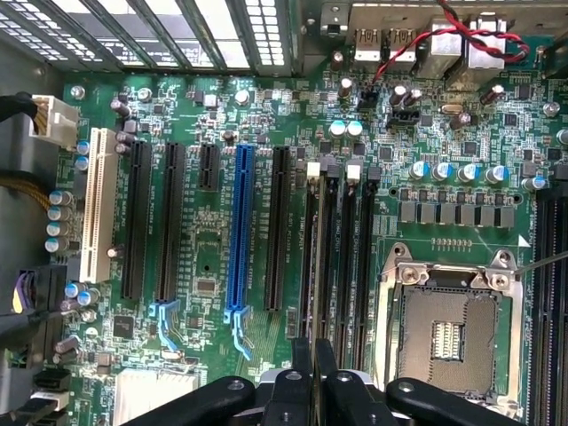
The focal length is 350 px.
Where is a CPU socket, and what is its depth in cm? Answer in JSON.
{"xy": [447, 334], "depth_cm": 19.0}
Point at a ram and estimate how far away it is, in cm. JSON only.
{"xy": [311, 306], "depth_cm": 19.5}
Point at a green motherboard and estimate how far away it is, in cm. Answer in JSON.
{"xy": [204, 258], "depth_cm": 20.3}
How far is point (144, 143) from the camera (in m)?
0.20
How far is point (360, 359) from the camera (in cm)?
19.2
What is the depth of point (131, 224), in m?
0.20
